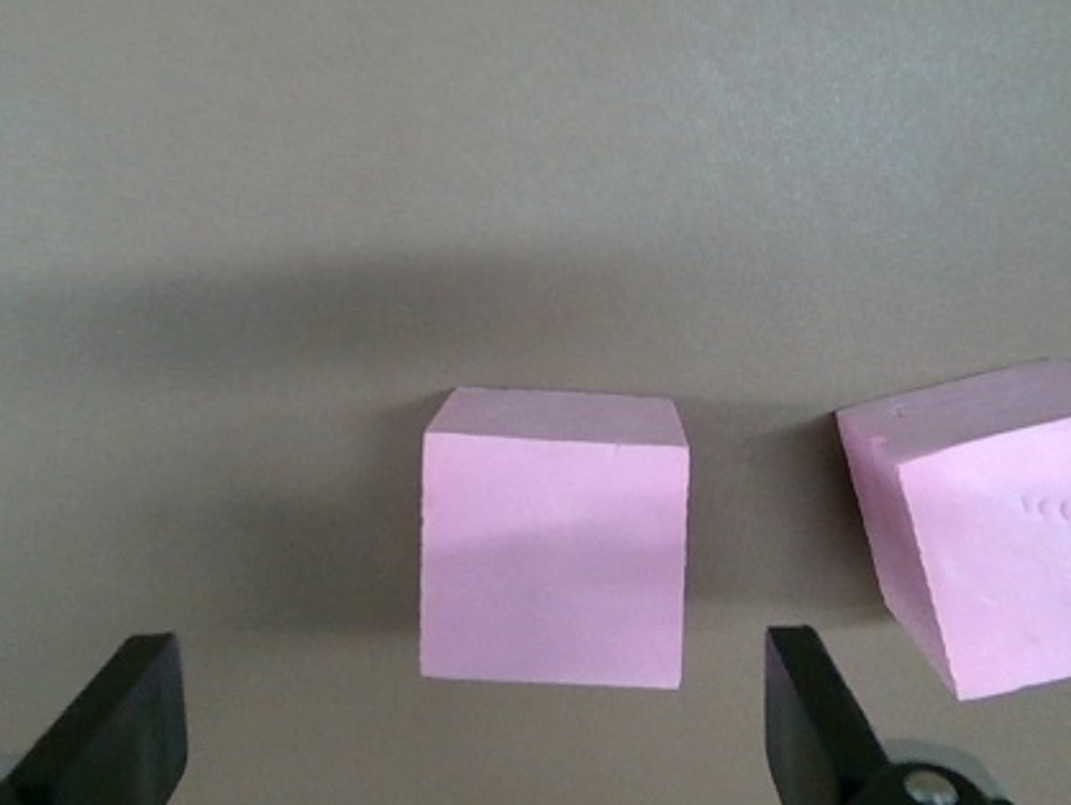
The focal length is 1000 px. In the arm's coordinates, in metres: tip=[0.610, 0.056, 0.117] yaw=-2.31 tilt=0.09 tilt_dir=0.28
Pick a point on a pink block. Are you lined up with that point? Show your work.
Pink block: pixel (554, 490)
Where the gripper would land: (514, 523)
Error right in the picture ≈ 0.010 m
Error up in the picture ≈ 0.007 m
Picture right, in the arm's axes = (cos(yaw), sin(yaw)) = (cos(-2.31), sin(-2.31)) = (-0.674, -0.739)
Picture up, in the arm's axes = (-sin(yaw), cos(yaw)) = (0.739, -0.674)
Move = error right * picture right + error up * picture up = 0.010 * (-0.674, -0.739) + 0.007 * (0.739, -0.674) = (-0.002, -0.012) m
Target = tip + move = (0.610, 0.056) + (-0.002, -0.012) = (0.608, 0.044) m
Length of the move = sqrt((-0.002)^2 + (-0.012)^2) = 0.012 m
Lined up (within 0.02 m)? 0.012 < 0.02, so yes
